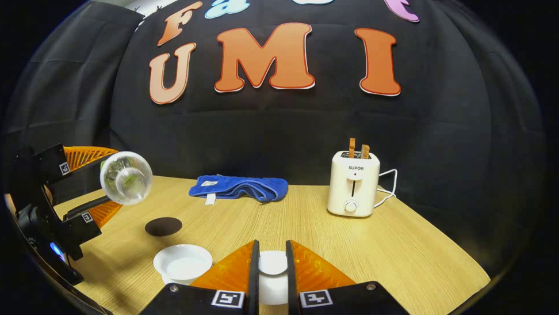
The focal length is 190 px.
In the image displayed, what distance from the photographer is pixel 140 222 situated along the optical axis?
35.0cm

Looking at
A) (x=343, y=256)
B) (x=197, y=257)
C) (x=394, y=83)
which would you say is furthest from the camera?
(x=394, y=83)

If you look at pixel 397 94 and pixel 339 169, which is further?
pixel 397 94

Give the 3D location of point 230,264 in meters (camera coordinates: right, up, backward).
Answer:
(-0.033, -0.083, -0.102)

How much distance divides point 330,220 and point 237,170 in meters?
0.438

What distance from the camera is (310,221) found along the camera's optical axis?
0.409 metres

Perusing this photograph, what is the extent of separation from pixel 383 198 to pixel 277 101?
498mm

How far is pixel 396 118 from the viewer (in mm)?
510

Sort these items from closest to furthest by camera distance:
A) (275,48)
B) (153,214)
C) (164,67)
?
(153,214) < (275,48) < (164,67)

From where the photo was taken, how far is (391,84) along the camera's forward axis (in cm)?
48.0

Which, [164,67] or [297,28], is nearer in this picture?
[297,28]

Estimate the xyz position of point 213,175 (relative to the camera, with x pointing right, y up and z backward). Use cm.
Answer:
(-27.5, -8.7, -73.1)

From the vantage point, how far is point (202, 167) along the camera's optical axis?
747 mm

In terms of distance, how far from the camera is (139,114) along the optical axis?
723 millimetres

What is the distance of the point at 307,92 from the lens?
22.57 inches

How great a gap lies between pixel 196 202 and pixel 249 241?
0.292 metres

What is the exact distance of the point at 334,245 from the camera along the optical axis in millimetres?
302

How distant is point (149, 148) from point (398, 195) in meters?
1.130

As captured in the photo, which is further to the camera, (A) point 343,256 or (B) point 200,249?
(A) point 343,256

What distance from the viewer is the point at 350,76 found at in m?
0.519

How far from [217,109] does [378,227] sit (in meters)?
0.681

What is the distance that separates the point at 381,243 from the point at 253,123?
0.570m

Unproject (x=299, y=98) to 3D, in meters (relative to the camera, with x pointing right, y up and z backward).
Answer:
(0.070, 0.223, -0.586)
